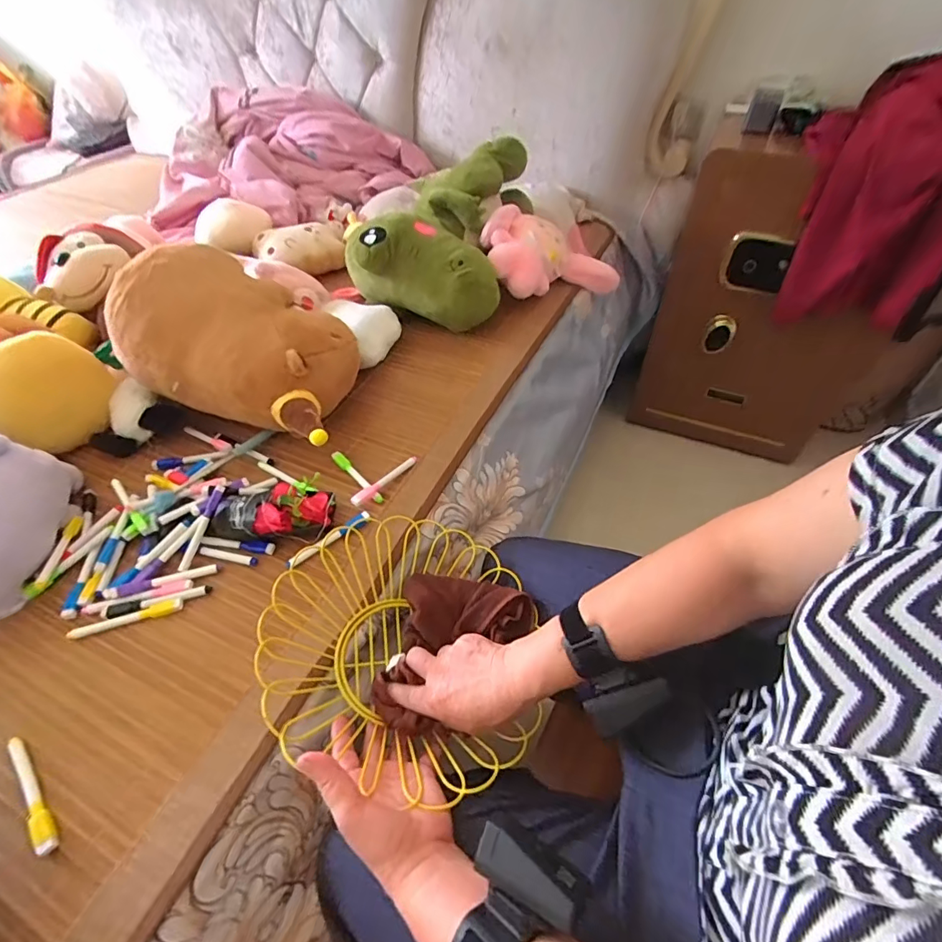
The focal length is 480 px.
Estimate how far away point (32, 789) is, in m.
0.41
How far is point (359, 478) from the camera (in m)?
0.65
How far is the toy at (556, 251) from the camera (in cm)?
98.5
